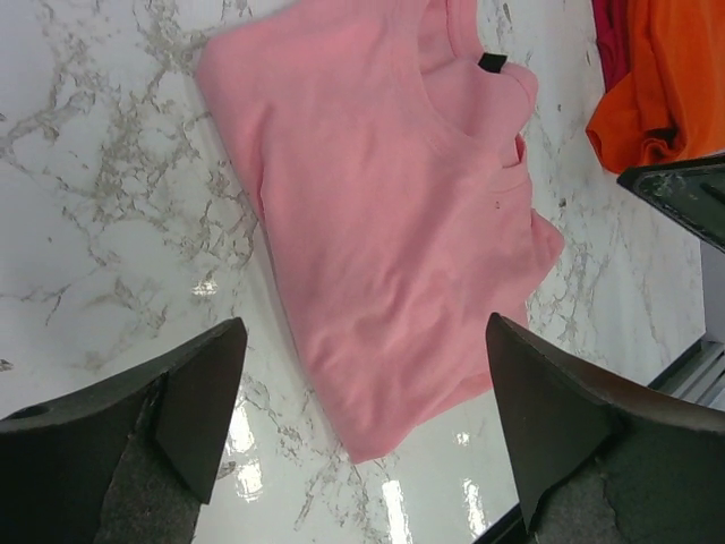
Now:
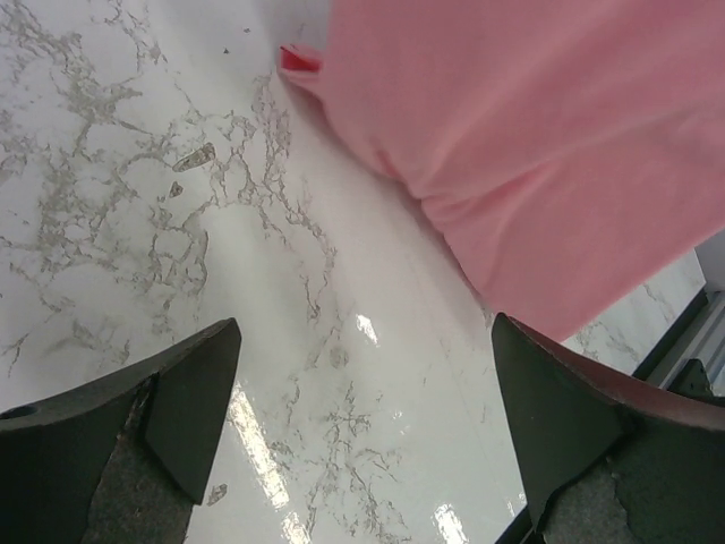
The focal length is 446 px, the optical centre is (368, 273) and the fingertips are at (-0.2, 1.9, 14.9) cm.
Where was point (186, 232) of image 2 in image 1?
[240, 203]
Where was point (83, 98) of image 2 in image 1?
[162, 40]
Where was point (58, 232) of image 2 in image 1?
[115, 182]
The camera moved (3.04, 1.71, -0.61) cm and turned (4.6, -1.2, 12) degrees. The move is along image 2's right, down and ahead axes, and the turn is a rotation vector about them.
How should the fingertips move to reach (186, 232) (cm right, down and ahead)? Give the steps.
Match in image 1: (240, 203)
Lens distortion: small
Without the rotation = (240, 203) rotated by (-4.6, 1.2, -12) degrees = (243, 266)
Shift in x = 243 - 186 = 57 px
Pixels from centre = 243 - 368 = -125 px
Depth = (focal length * move right - pixels from centre * move ahead) / shift = (446 * 3.04 - (-125) * (-0.61)) / 57 = (1355.84 - 76.25) / 57 = 1279.59 / 57 = 22.4 cm
Right of the camera = (x - centre x) * depth / focal length = (186 - 368) * 22.4 / 446 = -9.1 cm
Down from the camera = (y - centre y) * depth / focal length = (232 - 273) * 22.4 / 446 = -2.1 cm
Offset = (right, down, depth) - fingertips = (-9.1, -2.1, 22.4) - (-0.2, 1.9, 14.9) = (-8.9, -4.0, 7.5) cm
Between the fingers? no
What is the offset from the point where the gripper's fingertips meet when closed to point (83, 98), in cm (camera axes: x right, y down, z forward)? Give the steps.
Match in image 1: (162, 40)
Lens distortion: small
Without the rotation = (162, 40) rotated by (-4.6, 1.2, -12) degrees = (142, 130)
Shift in x = 142 - 83 = 59 px
Pixels from centre = 142 - 368 = -226 px
Depth = (focal length * move right - pixels from centre * move ahead) / shift = (446 * 3.04 - (-226) * (-0.61)) / 59 = (1355.84 - 137.86) / 59 = 1217.98 / 59 = 20.6 cm
Right of the camera ≈ -13.4 cm
Down from the camera ≈ -8.3 cm
Offset = (right, down, depth) - fingertips = (-13.4, -8.3, 20.6) - (-0.2, 1.9, 14.9) = (-13.2, -10.2, 5.7) cm
Between the fingers? no
